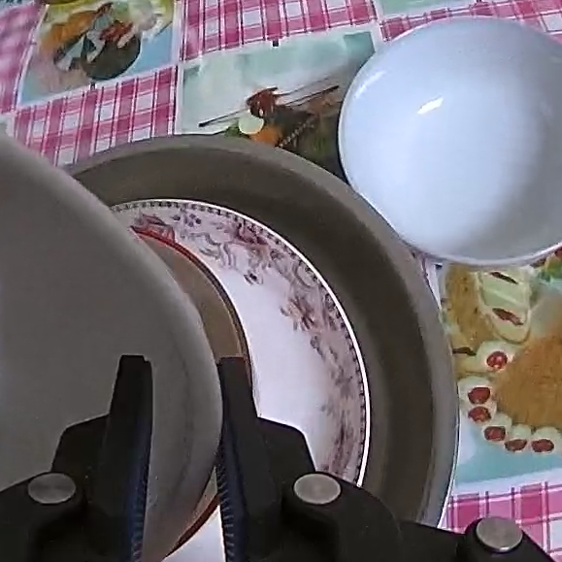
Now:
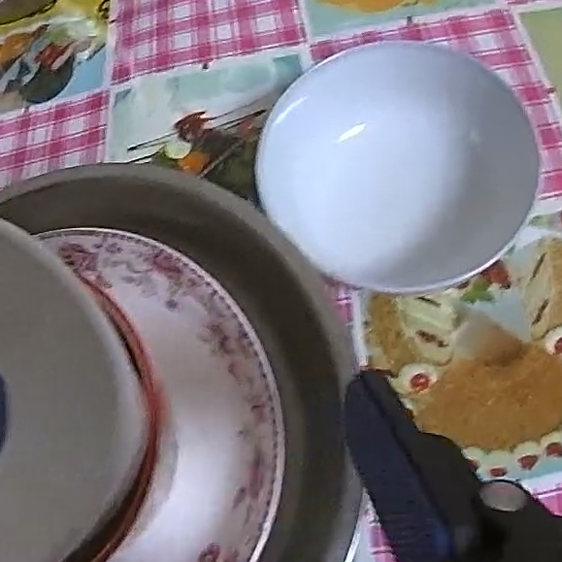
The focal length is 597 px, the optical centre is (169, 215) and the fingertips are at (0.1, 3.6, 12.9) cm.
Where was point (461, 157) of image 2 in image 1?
[537, 133]
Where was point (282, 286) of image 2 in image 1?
[368, 259]
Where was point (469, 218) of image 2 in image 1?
[550, 192]
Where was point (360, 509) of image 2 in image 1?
[447, 488]
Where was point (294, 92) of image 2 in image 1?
[371, 67]
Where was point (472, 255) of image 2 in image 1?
[551, 228]
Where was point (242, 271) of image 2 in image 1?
[326, 243]
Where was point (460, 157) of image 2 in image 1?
[536, 133]
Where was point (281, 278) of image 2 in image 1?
[367, 250]
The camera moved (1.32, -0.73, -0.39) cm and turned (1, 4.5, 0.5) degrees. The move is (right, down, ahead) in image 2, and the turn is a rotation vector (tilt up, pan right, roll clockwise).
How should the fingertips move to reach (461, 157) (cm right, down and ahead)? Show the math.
In image 1: (537, 133)
Lens distortion: too large to triangulate
Estimated depth ≈ 24.0 cm
Right of the camera ≈ 12.9 cm
Down from the camera ≈ -2.6 cm
Offset = (right, down, depth) - fingertips = (12.9, -2.6, 24.0) - (0.1, 3.6, 12.9) = (12.8, -6.2, 11.1) cm
Is that point where the fingertips would close? no
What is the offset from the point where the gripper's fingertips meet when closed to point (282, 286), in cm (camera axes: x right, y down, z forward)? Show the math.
In image 1: (368, 259)
Lens distortion: too large to triangulate
Estimated depth ≈ 20.2 cm
Right of the camera = (x - centre x) × depth / focal length = (282 - 169) × 20.2 / 597 = 3.8 cm
Down from the camera = (y - centre y) × depth / focal length = (286 - 215) × 20.2 / 597 = 2.4 cm
Offset = (right, down, depth) - fingertips = (3.8, 2.4, 20.2) - (0.1, 3.6, 12.9) = (3.7, -1.2, 7.3) cm
Is that point where the fingertips would close? no
